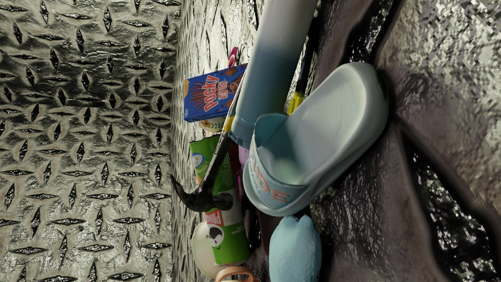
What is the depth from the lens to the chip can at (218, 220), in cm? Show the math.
Opposite edges: (206, 137), (235, 266)
Real span across the line of sight ≈ 24.3 cm
Apparent span = sqrt((235 - 206)^2 + (266 - 137)^2) = 132 px
Focal length ≈ 360 px
Depth = focal length * real span / apparent span = 360 * 24.3 / 132 = 66.3 cm
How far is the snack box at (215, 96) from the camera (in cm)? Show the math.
Opposite edges: (183, 118), (247, 63)
Real span across the line of sight ≈ 15.8 cm
Apparent span = sqrt((247 - 183)^2 + (118 - 63)^2) = 84 px
Depth = focal length * real span / apparent span = 360 * 15.8 / 84 = 67.7 cm
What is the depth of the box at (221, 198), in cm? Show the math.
Opposite edges: (224, 131), (225, 210)
Real span across the line of sight ≈ 16.6 cm
Apparent span = sqrt((225 - 224)^2 + (210 - 131)^2) = 79 px
Depth = focal length * real span / apparent span = 360 * 16.6 / 79 = 75.6 cm
